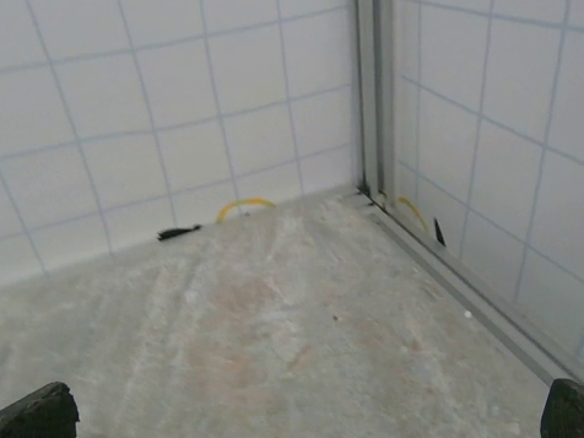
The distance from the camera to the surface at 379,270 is 16.9 in.
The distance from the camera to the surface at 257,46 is 19.3 in.
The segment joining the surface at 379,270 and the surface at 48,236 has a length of 13.4 in.
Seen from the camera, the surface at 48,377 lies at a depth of 14.4 in.
